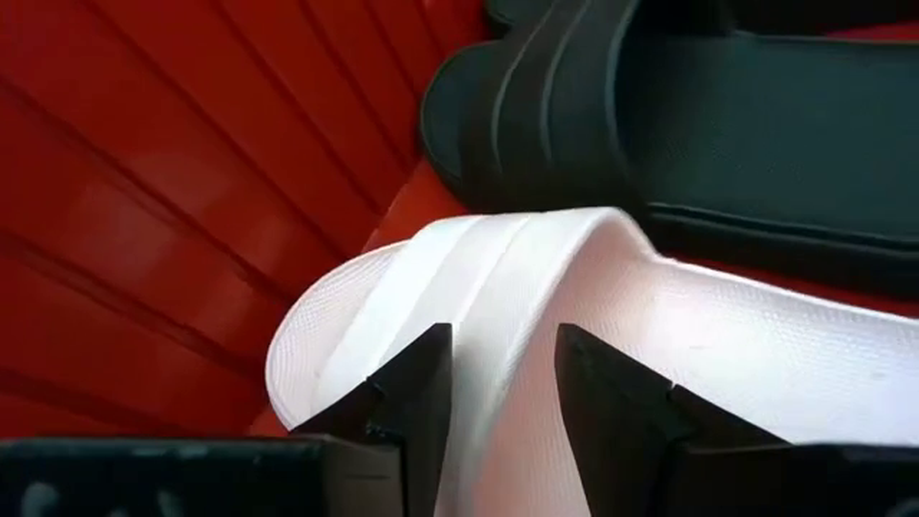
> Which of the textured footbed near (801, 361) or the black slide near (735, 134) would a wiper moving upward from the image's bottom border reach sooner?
the textured footbed
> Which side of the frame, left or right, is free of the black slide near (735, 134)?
left
